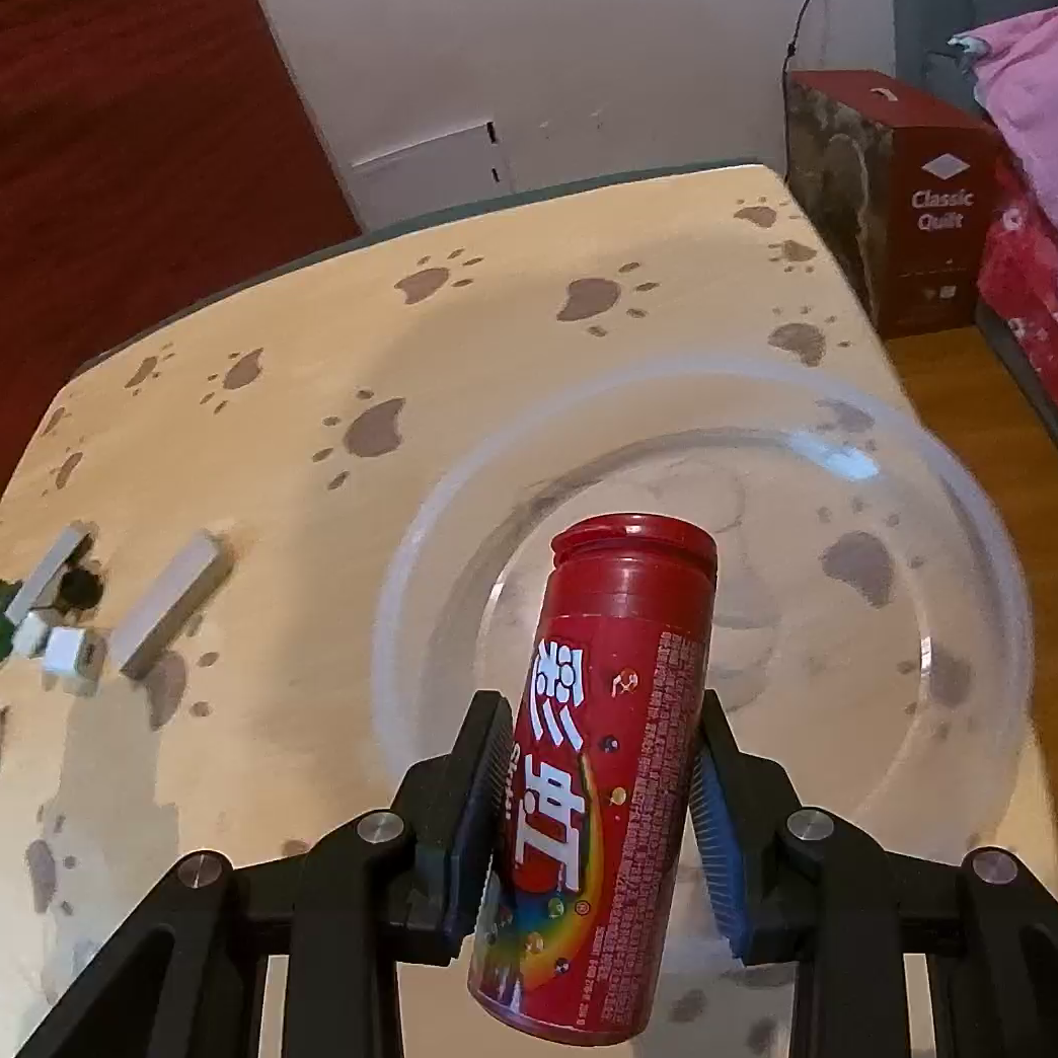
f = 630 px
Let me know whether the red tube exceeds 5 cm in width.
=> No
Report the depth value at the wooden block near column 200, row 567.
=> 27.4 cm
